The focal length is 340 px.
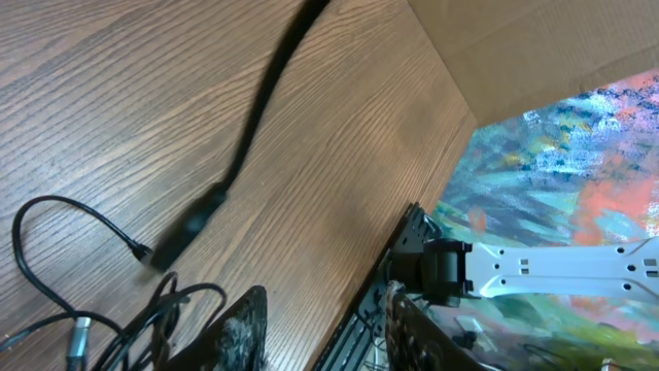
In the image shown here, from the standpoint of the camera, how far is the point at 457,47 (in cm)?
81.0

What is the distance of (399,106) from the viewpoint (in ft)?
2.276

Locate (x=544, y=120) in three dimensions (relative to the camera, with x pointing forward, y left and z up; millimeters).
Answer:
(821, -528, 163)

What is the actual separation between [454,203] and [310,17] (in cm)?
81.5

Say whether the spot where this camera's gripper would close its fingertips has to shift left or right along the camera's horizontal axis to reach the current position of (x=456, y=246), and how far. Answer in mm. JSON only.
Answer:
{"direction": "right", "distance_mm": 162}

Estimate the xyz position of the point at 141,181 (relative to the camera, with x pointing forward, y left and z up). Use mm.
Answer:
(368, 209, 5)

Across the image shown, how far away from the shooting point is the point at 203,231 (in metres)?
0.399

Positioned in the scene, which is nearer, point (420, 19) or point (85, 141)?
point (85, 141)

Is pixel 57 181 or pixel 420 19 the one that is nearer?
pixel 57 181

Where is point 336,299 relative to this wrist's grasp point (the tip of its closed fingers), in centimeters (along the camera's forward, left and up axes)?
(40.2, -0.9, -13.5)

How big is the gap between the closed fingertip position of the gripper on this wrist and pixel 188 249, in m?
0.334

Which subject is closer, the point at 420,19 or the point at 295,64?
the point at 295,64

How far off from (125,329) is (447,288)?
1.178ft

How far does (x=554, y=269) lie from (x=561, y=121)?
0.605m

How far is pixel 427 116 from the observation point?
752 millimetres

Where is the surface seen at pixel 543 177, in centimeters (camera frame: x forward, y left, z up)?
(91.8, -58.8, 2.3)

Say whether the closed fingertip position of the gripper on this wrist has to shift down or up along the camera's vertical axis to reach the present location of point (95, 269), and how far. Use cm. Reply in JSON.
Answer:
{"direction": "down", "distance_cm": 4.9}

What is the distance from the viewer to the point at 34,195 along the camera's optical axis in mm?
310

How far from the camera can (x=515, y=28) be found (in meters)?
0.721

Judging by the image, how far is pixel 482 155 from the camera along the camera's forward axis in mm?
980

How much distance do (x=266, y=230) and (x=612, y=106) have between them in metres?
0.785

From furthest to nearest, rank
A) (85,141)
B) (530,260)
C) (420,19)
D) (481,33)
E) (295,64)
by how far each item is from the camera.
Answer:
(420,19) > (481,33) > (295,64) > (530,260) > (85,141)

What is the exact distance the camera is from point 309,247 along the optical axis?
0.487 meters

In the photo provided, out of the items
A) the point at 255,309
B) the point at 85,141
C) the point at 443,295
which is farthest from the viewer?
the point at 443,295

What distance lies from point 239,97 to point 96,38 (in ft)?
0.560

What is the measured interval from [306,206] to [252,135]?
0.420 feet

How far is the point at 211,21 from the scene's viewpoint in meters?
0.463
